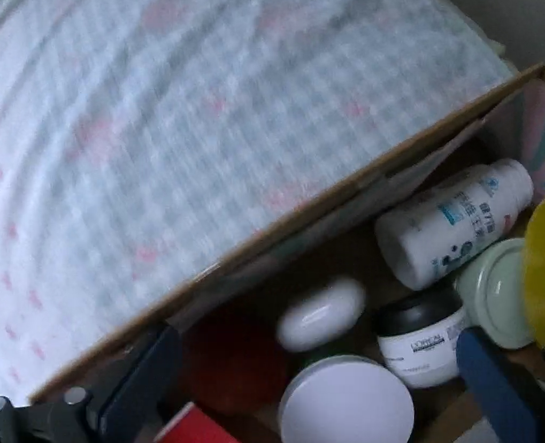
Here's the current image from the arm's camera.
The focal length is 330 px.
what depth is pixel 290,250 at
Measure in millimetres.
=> 139 mm
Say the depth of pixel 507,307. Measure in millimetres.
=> 150 mm
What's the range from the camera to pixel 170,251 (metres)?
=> 0.203 m
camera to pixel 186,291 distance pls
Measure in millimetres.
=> 105 mm
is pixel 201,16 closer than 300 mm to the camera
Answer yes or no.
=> yes
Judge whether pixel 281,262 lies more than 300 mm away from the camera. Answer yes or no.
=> no
